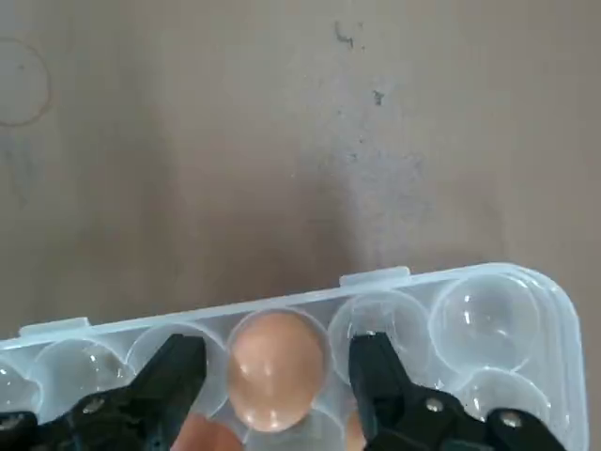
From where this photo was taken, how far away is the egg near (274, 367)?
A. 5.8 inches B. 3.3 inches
A
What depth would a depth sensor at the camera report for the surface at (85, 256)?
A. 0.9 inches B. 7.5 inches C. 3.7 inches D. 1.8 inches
B
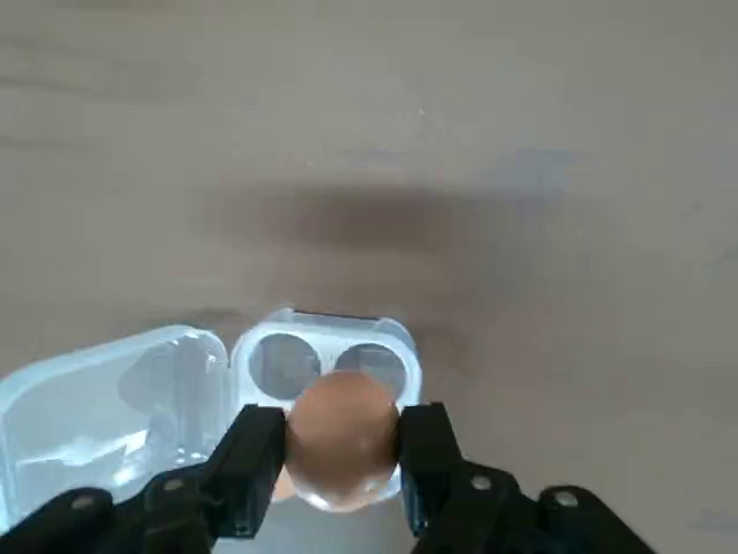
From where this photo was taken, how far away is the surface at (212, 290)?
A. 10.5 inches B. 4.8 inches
A
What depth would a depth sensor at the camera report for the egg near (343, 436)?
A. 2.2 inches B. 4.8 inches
B
